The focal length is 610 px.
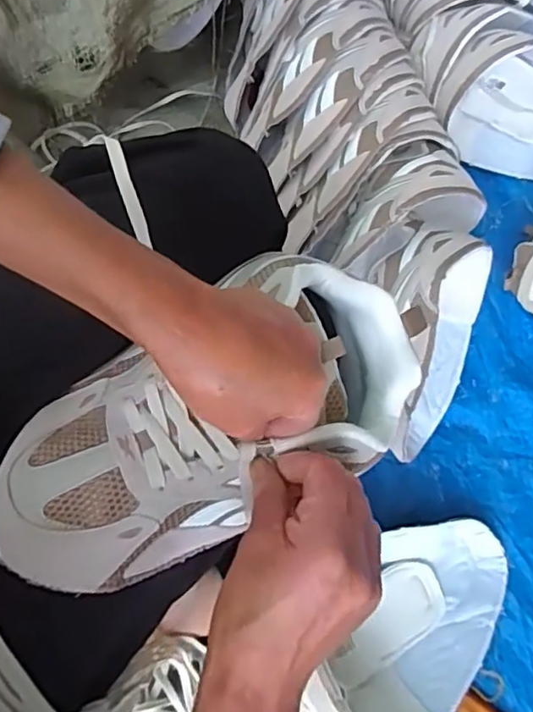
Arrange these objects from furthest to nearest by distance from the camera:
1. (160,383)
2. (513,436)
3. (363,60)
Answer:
(513,436)
(363,60)
(160,383)

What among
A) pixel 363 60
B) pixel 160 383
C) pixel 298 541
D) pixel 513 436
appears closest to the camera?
pixel 298 541

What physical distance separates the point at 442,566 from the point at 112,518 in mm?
460

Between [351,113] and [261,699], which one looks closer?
[261,699]

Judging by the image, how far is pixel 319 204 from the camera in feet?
2.118

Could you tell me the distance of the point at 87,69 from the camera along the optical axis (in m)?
0.610

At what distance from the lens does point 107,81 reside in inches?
24.35

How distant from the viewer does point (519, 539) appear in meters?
0.707

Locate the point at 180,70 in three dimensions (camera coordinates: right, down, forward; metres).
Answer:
(-0.117, -0.388, 0.771)

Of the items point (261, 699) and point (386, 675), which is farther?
point (386, 675)

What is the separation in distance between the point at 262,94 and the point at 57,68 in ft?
0.768

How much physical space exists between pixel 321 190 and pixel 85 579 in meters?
0.450

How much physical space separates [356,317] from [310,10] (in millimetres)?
444

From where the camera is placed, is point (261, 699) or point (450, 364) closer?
point (261, 699)

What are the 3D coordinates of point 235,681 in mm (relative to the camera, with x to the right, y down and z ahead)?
(-13, 133, 283)

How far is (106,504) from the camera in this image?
337 mm

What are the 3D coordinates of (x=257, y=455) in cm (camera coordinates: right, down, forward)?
(-0.5, 5.0, 33.7)

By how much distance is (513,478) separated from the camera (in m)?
0.716

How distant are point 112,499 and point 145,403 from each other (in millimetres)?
51

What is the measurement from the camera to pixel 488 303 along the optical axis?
734 mm

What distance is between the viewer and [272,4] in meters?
0.663

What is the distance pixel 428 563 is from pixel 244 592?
44.5 cm

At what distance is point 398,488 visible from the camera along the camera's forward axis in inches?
28.38
